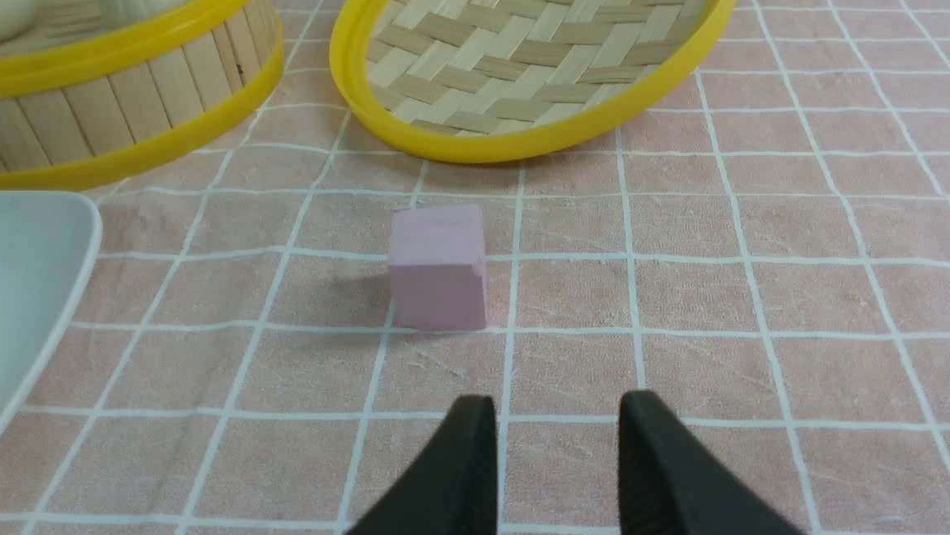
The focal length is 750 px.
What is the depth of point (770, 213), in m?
0.331
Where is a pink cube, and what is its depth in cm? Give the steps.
Pixel: (437, 255)
Edge pixels: (437, 206), (437, 330)
Apparent size = 330 - 206 = 124 px
True size ≈ 4.7 cm
Depth = focal length × true size / apparent size = 750 × 4.7 / 124 = 28.4 cm
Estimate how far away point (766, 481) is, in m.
0.236
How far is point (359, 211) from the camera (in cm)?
33.7
